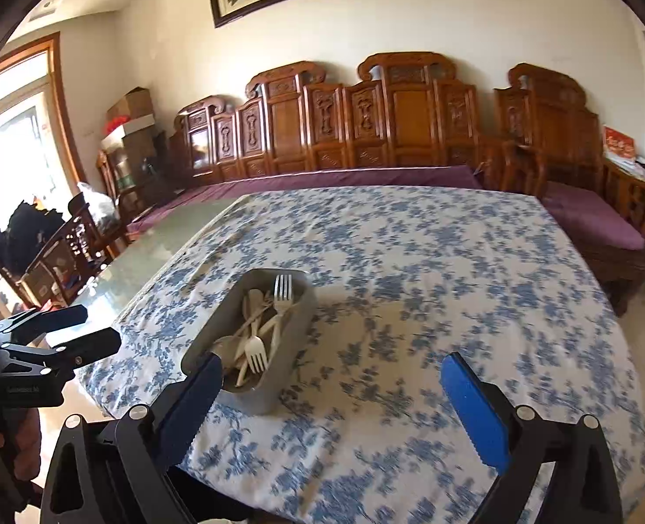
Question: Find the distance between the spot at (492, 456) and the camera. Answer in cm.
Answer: 5.5 cm

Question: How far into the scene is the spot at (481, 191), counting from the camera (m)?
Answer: 0.677 m

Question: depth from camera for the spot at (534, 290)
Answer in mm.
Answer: 340 mm

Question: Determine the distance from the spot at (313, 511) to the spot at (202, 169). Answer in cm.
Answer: 201.4 cm

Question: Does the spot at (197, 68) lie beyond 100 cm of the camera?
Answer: Yes

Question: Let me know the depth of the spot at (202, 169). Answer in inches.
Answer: 68.6 in

